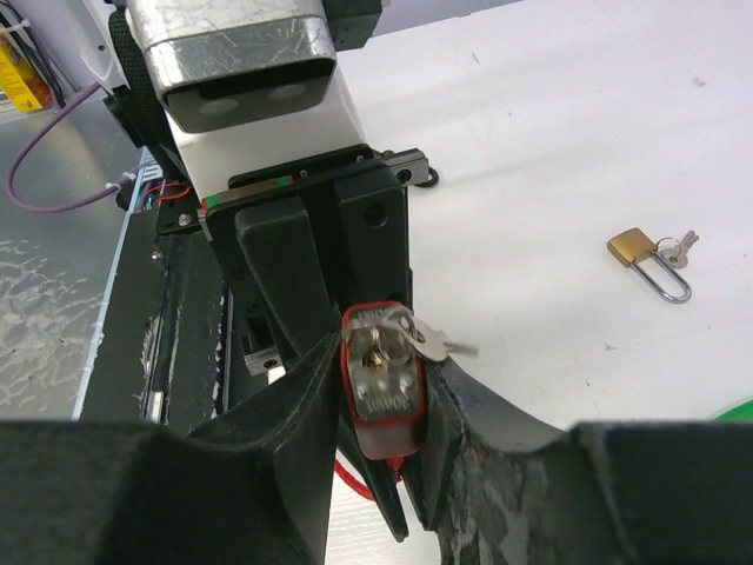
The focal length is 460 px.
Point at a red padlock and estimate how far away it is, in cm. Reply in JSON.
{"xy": [385, 385], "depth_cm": 11.4}
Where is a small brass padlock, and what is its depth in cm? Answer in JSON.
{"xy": [631, 246], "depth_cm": 37.8}
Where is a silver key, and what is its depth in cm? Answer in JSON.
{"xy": [675, 253], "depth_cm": 37.5}
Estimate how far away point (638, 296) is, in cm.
36.3
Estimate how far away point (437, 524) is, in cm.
9.3
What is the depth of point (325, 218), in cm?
14.9
